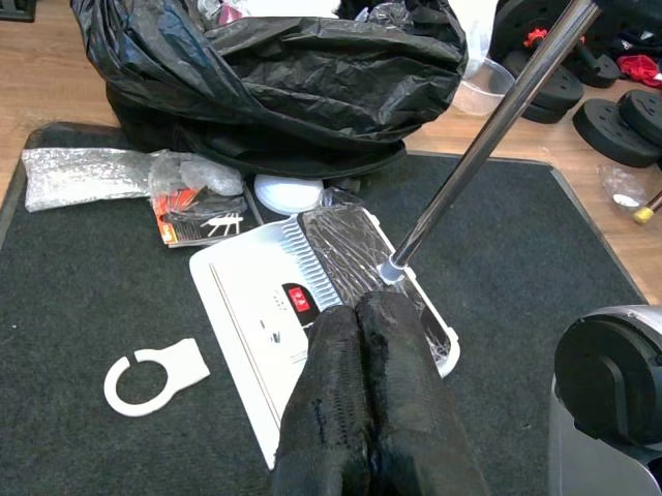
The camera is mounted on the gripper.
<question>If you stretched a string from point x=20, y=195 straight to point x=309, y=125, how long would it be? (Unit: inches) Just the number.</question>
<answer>14.5</answer>
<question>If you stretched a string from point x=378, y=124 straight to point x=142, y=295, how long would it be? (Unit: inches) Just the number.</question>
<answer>14.5</answer>
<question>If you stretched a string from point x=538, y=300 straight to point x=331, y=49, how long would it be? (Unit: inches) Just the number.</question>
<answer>18.1</answer>
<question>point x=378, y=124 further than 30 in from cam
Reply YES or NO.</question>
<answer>NO</answer>
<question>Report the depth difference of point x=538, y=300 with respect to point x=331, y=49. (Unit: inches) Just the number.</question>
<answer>4.7</answer>
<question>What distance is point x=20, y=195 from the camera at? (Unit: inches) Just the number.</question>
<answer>20.1</answer>
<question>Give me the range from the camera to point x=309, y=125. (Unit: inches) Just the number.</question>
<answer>19.6</answer>
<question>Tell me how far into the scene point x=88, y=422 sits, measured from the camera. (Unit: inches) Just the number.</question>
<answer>15.1</answer>
